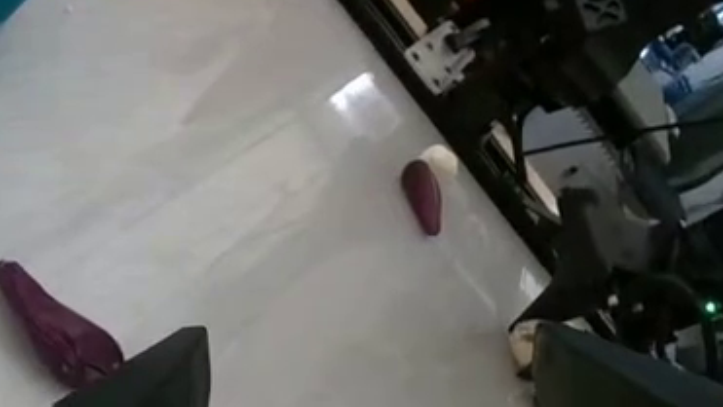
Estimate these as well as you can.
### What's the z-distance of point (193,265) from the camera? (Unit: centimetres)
29.4cm

